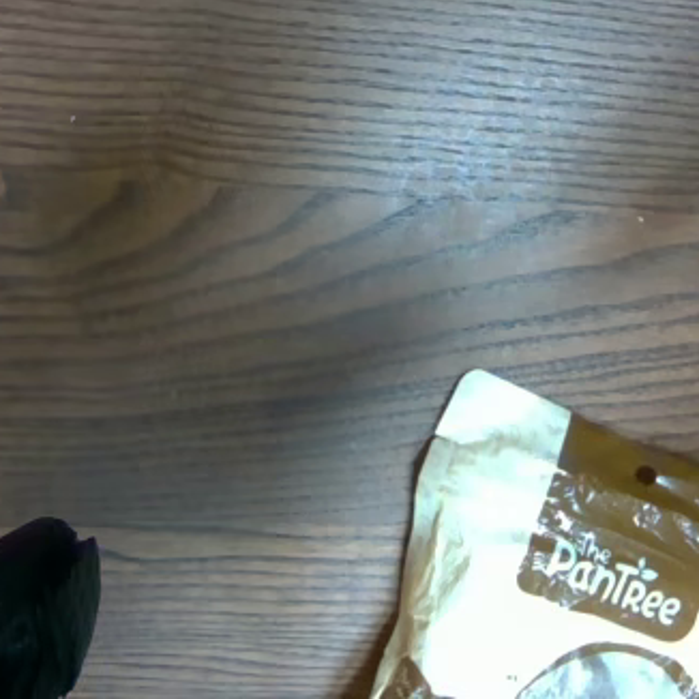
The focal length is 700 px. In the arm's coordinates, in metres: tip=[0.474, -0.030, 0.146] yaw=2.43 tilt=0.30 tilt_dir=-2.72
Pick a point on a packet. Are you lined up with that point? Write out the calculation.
Packet: at (597, 558)
Where the gripper would land: (357, 332)
Offset right in the image: about 0.083 m
Offset up in the image: about -0.076 m
Image right, in the arm's axes = (cos(yaw), sin(yaw)) = (cos(2.43), sin(2.43)) = (-0.757, 0.653)
Image up, in the arm's axes = (-sin(yaw), cos(yaw)) = (-0.653, -0.757)
Move = offset right * image right + offset up * image up = 0.083 * (-0.757, 0.653) + (-0.076) * (-0.653, -0.757) = (-0.013, 0.112) m
New position = tip + move = (0.474, -0.030) + (-0.013, 0.112) = (0.461, 0.082) m
Length of the move = sqrt((-0.013)^2 + 0.112^2) = 0.113 m
Lined up (within 0.02 m)? 0.113 >= 0.02, so no
